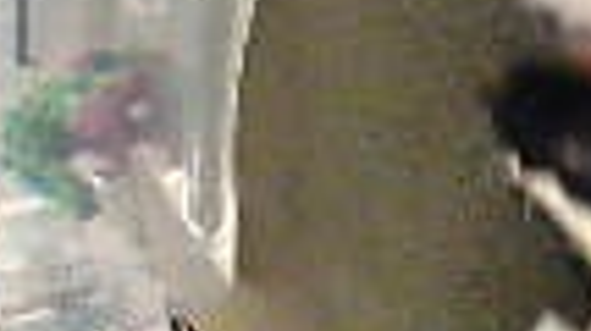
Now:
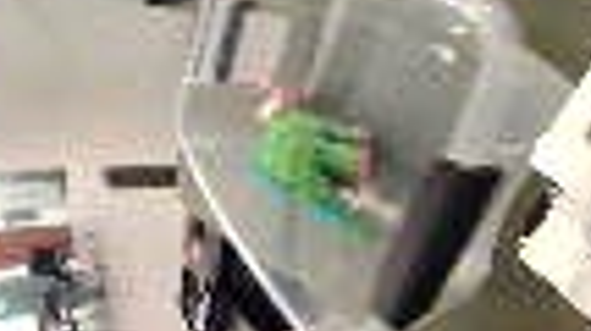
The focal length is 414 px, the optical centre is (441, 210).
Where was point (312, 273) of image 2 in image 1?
[27, 272]
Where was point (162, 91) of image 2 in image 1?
hidden
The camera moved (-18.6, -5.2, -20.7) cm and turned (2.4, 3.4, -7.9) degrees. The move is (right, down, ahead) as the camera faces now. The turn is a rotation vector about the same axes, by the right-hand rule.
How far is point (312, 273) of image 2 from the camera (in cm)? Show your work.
In image 1: (27, 272)
Lens distortion: too large to triangulate
Depth by eye ≈ 40.3 cm
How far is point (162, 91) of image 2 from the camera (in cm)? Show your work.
In image 1: hidden, so can't triangulate
Depth by eye ≈ 107.7 cm
